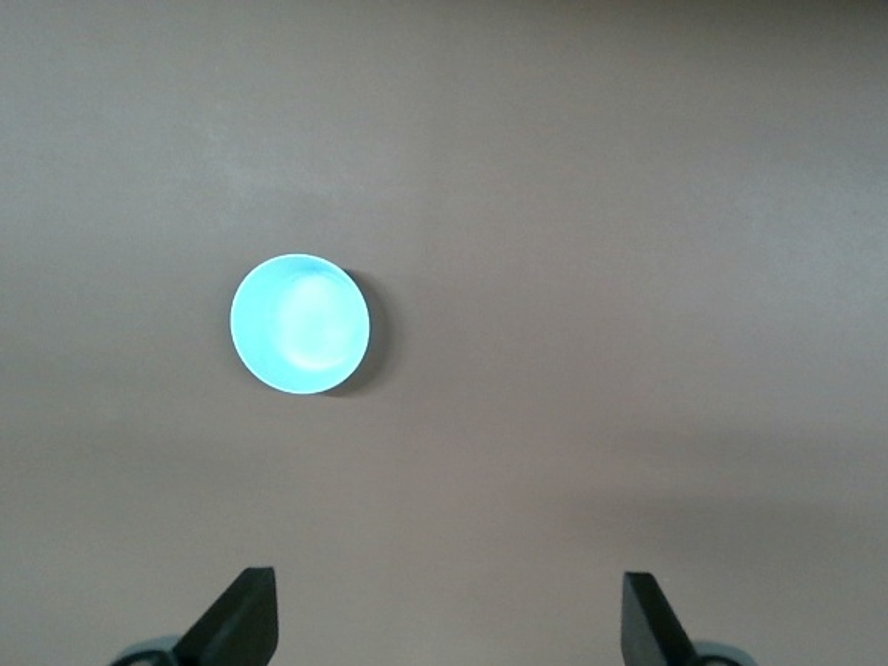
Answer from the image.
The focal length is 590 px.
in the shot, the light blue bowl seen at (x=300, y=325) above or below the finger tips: Above
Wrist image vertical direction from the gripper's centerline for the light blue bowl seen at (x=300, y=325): Up
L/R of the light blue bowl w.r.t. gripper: Left
